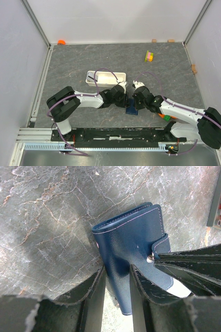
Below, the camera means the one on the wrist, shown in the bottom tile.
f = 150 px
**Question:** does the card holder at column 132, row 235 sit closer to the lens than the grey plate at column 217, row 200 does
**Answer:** Yes

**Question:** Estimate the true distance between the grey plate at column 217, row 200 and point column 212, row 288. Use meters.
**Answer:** Around 0.168 meters

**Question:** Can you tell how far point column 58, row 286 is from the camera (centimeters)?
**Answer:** Around 13.6 centimeters

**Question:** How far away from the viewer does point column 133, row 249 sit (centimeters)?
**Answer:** Around 14.4 centimeters

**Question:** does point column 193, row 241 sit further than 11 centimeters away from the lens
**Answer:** Yes

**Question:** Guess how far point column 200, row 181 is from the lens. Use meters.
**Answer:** Around 0.195 meters

